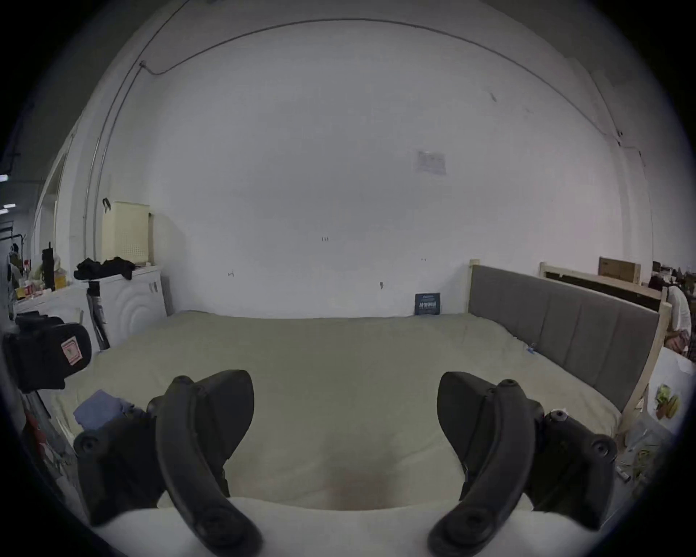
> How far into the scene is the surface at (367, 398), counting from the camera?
51.3 centimeters
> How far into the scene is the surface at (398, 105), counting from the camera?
104.8 centimeters
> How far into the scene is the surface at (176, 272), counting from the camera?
120.2 centimeters
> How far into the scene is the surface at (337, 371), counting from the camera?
65.1 centimeters
